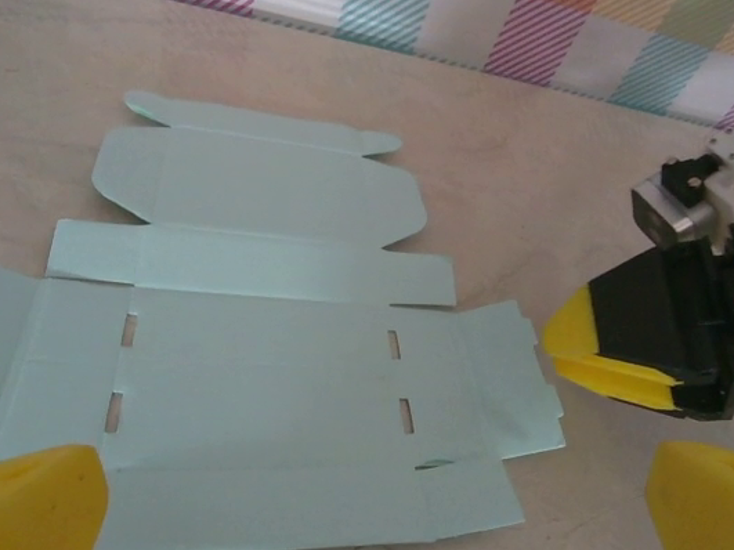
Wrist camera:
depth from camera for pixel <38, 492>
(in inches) 3.0 in from the camera.
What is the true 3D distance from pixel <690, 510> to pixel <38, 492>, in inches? Approximately 3.8 in.
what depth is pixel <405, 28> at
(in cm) Around 57.2 cm.
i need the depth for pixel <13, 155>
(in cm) About 33.1 cm.
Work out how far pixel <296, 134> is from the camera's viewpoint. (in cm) 42.3 cm from the camera.
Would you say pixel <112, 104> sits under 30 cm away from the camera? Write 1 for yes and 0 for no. 0
